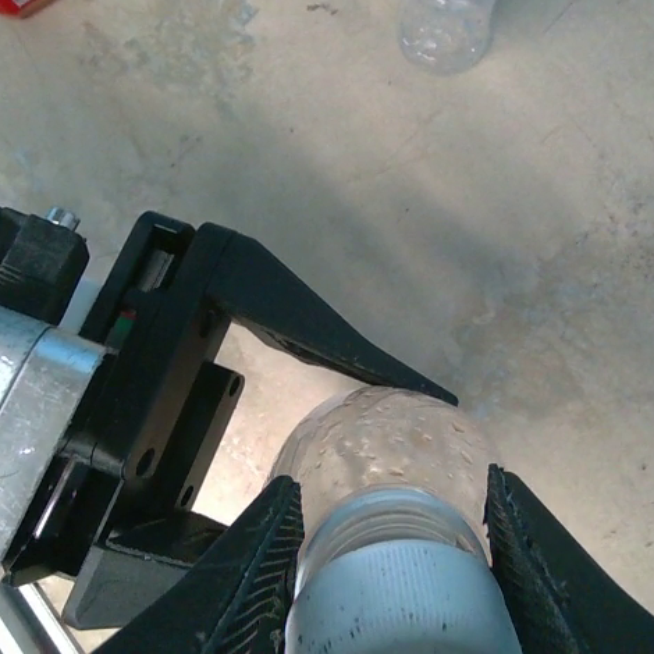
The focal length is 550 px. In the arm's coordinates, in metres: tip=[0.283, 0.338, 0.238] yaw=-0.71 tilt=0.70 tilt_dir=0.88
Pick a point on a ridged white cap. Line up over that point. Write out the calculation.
Ridged white cap: pixel (409, 597)
Going straight down, the gripper lands at: (395, 502)
Offset right in the picture ≈ 0.003 m
Offset up in the picture ≈ -0.009 m
Picture right, in the arm's axes = (cos(yaw), sin(yaw)) = (cos(-0.71), sin(-0.71)) = (0.758, -0.652)
Picture up, in the arm's axes = (-sin(yaw), cos(yaw)) = (0.652, 0.758)
Move = offset right × picture right + offset up × picture up = 0.003 × (0.758, -0.652) + (-0.009) × (0.652, 0.758) = (-0.004, -0.009) m
New position = tip + move = (0.283, 0.338) + (-0.004, -0.009) = (0.279, 0.329) m
Length of the move = √((-0.004)² + (-0.009)²) = 0.010 m
Lined up before moving (within 0.02 m)? 0.010 < 0.02, so yes
